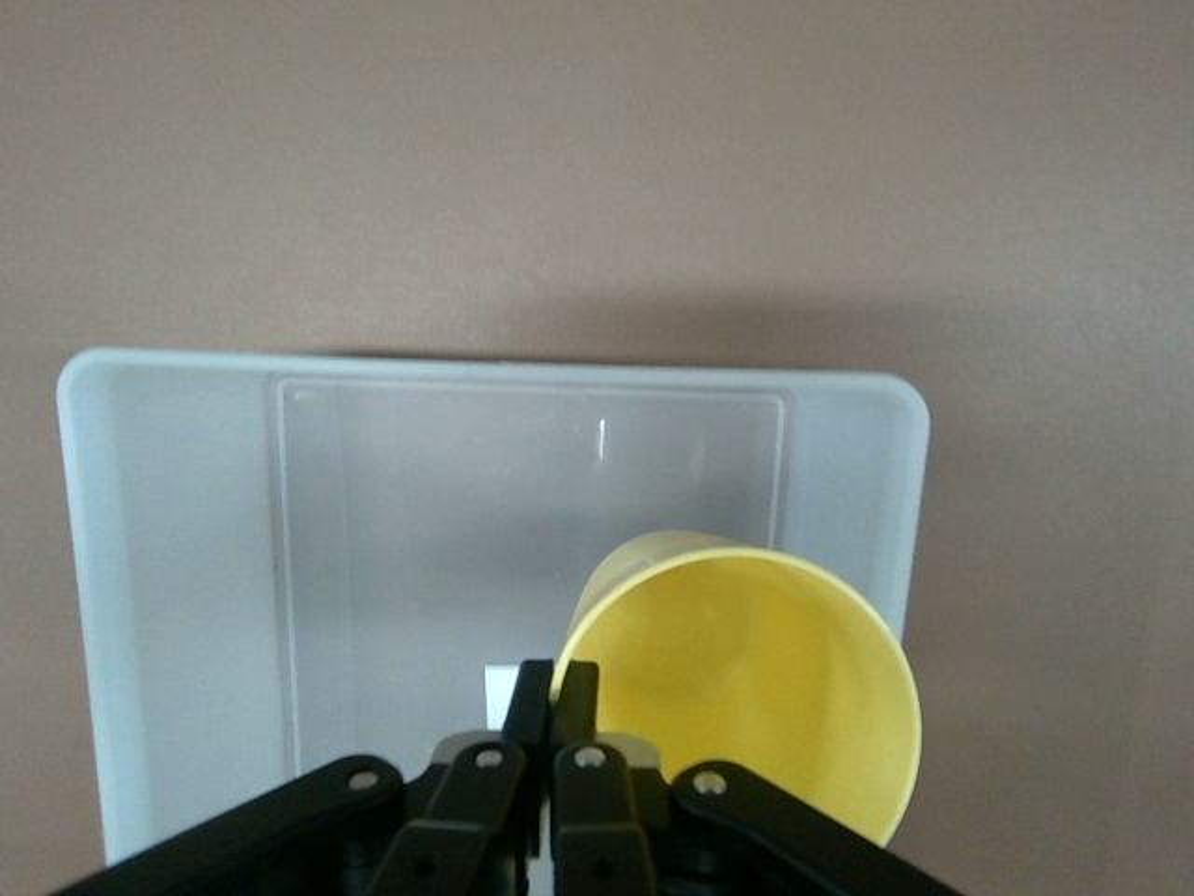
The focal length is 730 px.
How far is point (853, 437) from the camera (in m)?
0.299
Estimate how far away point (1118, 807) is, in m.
0.328
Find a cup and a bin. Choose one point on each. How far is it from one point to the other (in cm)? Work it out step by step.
Cup: at (747, 693), depth ≈ 22.4 cm
Bin: at (168, 560), depth ≈ 30.8 cm
Offset across the image ≈ 23.3 cm
Depth offset = 30.8 - 22.4 = 8.4 cm
Distance = √(offset across the image² + depth offset²) = √(23.3² + 8.4²) = 24.8 cm
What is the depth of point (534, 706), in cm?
13.9
